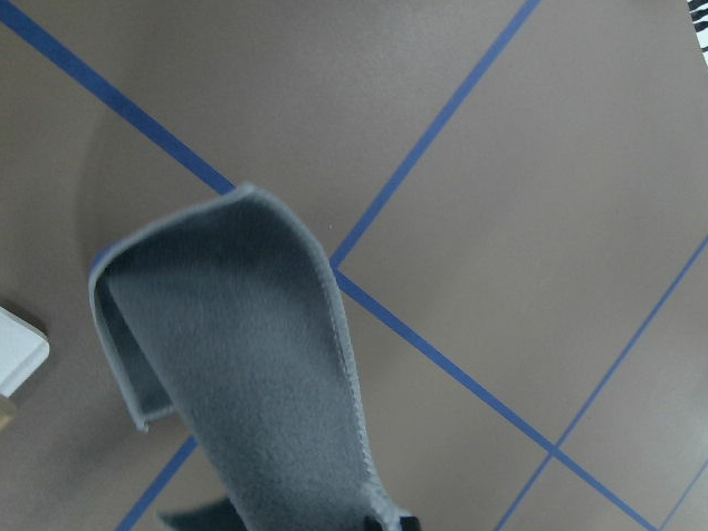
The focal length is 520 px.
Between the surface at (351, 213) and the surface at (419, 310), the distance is 111 mm.
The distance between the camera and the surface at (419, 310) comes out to 432 mm.
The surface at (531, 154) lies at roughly 441 mm from the camera.
